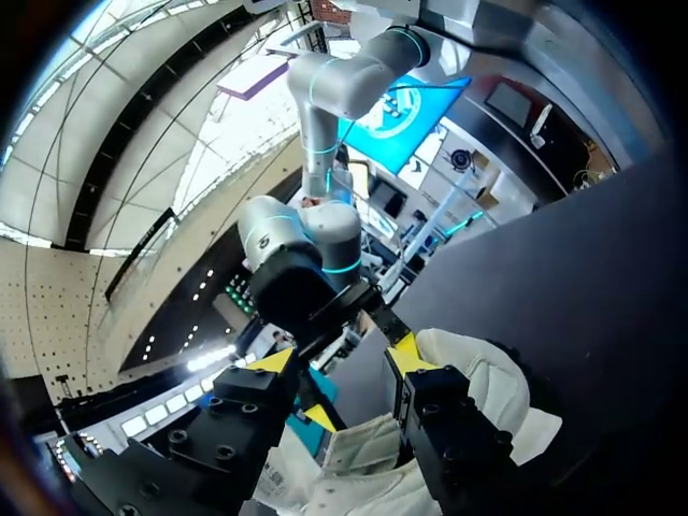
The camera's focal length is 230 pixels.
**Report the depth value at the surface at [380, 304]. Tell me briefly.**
Estimated at 0.7 ft.

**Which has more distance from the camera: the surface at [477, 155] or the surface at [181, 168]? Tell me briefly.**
The surface at [181, 168] is further.

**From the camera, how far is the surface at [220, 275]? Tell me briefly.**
20.5 ft, roughly.

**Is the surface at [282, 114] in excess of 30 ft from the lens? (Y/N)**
N

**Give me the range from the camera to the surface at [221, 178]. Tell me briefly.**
About 17.5 ft from the camera.

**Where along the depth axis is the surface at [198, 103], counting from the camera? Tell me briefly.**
I'd estimate 10.2 ft.

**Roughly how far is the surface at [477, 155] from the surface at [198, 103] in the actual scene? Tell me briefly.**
It comes to 16.9 ft.

